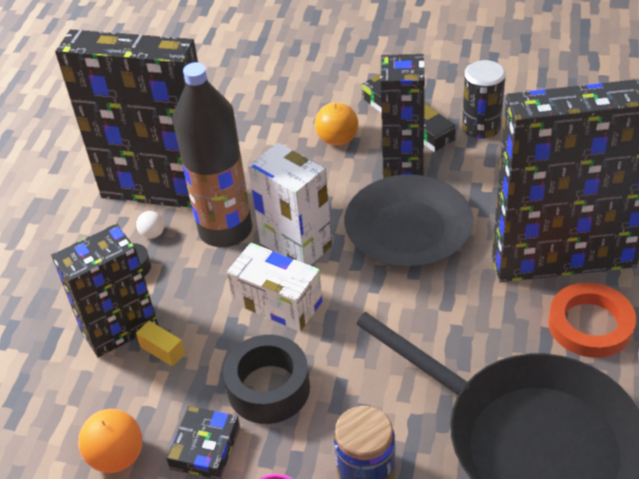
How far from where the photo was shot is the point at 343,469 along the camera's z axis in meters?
1.19

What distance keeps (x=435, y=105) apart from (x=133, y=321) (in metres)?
0.69

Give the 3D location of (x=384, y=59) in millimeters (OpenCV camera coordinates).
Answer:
(100, -278, 1506)

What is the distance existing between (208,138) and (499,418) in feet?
1.80

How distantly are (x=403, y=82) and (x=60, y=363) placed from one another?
652 mm

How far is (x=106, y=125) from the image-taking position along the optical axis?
1499mm

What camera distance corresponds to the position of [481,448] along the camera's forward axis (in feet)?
4.10

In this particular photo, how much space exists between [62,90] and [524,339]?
1.00 metres

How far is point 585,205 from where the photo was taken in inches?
52.82

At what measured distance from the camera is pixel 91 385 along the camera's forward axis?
4.471ft

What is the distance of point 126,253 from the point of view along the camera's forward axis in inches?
51.30

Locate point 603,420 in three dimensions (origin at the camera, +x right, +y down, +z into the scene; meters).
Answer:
(0.367, 0.234, 1.267)

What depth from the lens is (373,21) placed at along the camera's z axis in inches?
75.97

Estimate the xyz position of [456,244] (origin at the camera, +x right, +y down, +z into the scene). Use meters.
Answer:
(0.207, 0.008, 1.475)

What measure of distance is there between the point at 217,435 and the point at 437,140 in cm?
65.4

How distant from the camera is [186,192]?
156.8 centimetres

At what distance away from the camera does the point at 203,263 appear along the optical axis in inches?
59.42

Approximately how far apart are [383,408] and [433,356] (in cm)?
10.9
